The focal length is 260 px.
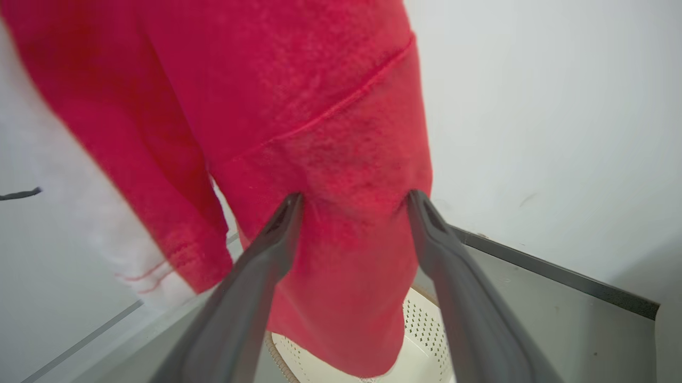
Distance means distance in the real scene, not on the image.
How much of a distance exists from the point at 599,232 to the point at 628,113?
0.199 meters

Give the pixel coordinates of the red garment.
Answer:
(299,96)

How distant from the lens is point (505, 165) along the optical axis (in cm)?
46.9

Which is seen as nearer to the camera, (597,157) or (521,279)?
(597,157)

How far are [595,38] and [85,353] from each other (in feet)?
3.264

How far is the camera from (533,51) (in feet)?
1.232

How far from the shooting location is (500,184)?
1.613 ft

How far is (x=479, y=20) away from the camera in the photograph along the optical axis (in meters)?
0.394

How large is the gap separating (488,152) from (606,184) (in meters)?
0.176

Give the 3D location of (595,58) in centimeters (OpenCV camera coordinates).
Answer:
(34.3, -17.7, 33.7)

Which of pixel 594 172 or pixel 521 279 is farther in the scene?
pixel 521 279

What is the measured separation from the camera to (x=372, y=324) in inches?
5.66

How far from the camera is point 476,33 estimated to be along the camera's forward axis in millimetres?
406

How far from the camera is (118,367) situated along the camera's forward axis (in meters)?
0.487

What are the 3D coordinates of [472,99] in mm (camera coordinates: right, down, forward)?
(227, -155, 451)

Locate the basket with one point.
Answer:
[420, 330]

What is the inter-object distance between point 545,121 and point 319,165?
18.22 inches

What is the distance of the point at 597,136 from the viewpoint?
14.69 inches

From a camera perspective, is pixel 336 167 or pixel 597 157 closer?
pixel 336 167
